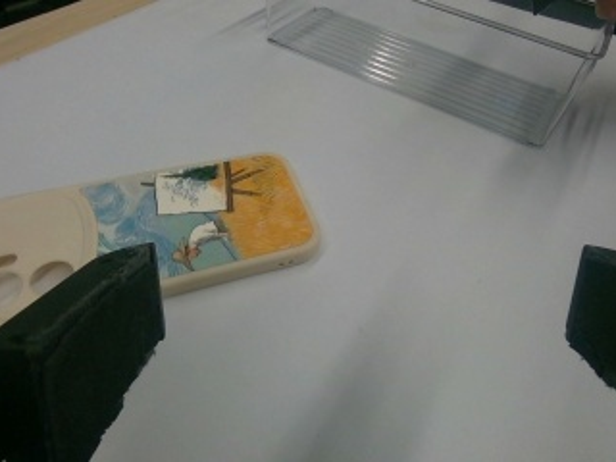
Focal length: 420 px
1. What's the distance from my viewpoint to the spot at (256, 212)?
23.2 centimeters
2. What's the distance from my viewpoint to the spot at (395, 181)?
27.1 centimeters
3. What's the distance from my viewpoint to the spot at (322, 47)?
37.6 centimeters
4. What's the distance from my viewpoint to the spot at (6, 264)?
21.3 centimeters
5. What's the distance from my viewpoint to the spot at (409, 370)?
19.1 centimeters
